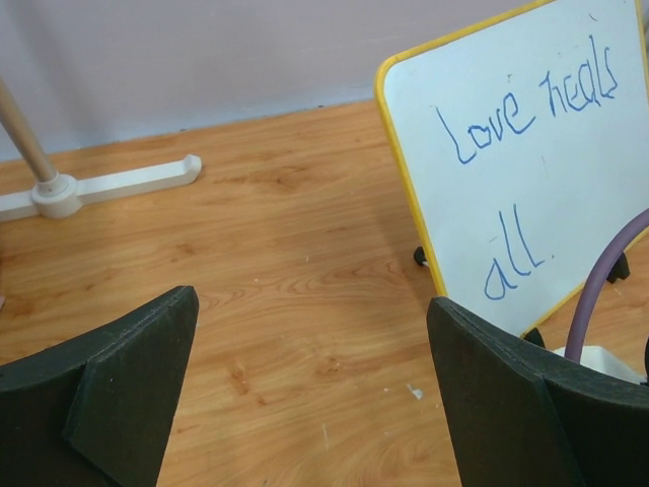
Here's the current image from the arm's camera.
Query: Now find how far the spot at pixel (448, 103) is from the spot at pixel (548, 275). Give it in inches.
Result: Around 7.8 inches.
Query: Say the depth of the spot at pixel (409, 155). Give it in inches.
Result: Its depth is about 13.0 inches.
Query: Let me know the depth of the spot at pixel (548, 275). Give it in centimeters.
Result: That's 42.3 centimeters.
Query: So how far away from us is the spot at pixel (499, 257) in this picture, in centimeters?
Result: 38.9 centimeters from the camera.
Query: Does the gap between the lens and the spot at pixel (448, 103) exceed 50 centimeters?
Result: no
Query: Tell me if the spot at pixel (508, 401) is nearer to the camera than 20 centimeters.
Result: yes
